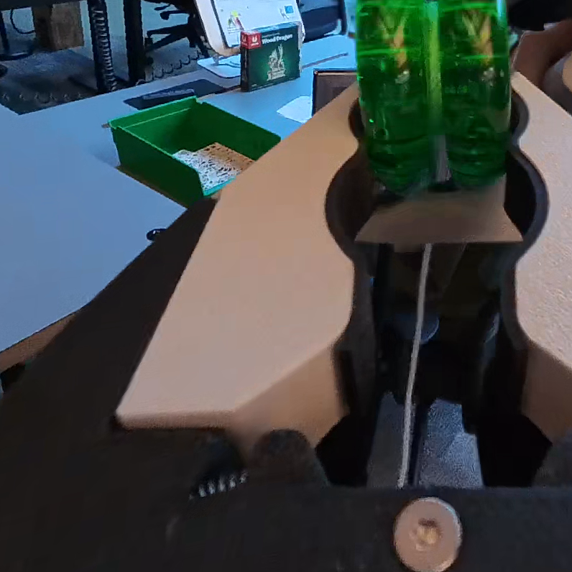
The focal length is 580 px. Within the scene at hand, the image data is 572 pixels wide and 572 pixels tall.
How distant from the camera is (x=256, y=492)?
6.3cm

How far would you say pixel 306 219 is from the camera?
9.3 cm

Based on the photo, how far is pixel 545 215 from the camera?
83mm

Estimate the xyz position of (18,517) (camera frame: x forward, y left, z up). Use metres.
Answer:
(0.071, 0.023, -0.020)

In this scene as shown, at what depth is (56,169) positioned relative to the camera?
1186 millimetres

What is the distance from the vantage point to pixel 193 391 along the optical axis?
76mm

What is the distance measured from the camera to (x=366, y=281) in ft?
0.27

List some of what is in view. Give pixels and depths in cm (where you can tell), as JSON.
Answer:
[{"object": "small dark box", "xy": [271, 58], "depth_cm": 165.2}, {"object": "white string", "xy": [417, 338]}, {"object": "green see-through yoyo", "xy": [398, 54]}, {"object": "green bin", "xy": [181, 136], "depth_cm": 141.5}]

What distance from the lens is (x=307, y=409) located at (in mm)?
77

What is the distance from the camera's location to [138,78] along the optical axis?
3.30 m
